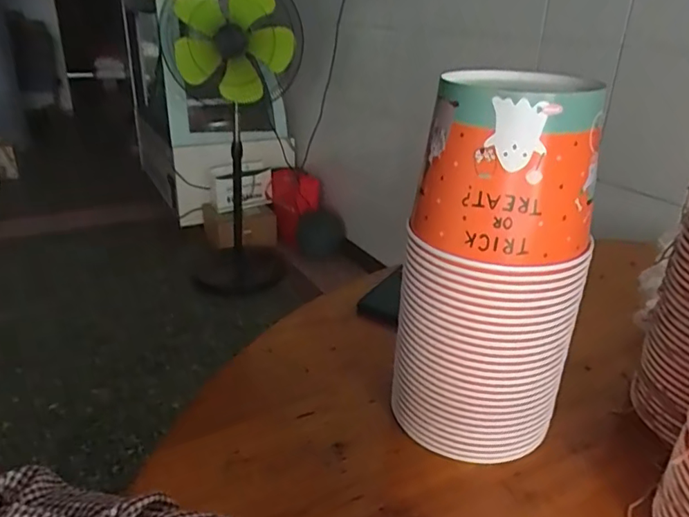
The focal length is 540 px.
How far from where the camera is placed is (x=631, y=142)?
4.437ft

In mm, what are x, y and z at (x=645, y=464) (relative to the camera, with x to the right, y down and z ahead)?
(288, 198, 518)

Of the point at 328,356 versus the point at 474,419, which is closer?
the point at 474,419

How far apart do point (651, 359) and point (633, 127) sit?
0.964 m

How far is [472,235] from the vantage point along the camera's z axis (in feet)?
1.401

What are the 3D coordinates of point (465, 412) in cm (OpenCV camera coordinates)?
(11.5, 14.7, 51.6)

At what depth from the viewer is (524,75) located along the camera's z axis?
488 millimetres

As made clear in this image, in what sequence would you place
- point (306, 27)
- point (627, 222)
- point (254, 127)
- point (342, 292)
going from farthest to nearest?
point (254, 127) → point (306, 27) → point (627, 222) → point (342, 292)

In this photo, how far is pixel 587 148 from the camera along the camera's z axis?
0.403 m

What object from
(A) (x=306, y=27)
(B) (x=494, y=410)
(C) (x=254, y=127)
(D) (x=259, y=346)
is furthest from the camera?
(C) (x=254, y=127)

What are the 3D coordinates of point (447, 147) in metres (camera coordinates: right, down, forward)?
(0.081, -0.087, 0.424)

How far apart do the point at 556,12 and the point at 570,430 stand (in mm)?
1254

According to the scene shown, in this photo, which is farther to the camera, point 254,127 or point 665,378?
point 254,127

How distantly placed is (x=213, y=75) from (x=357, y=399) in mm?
1568

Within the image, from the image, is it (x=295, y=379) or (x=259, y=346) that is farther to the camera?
(x=259, y=346)

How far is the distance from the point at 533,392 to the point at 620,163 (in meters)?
1.093

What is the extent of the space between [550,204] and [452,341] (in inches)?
6.14

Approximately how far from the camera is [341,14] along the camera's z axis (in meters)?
2.028

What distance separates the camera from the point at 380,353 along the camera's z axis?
0.672 meters

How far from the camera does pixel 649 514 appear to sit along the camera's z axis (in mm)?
469

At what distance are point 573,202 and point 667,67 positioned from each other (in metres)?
1.087

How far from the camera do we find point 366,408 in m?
0.579

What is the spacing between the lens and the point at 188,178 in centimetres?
271.5
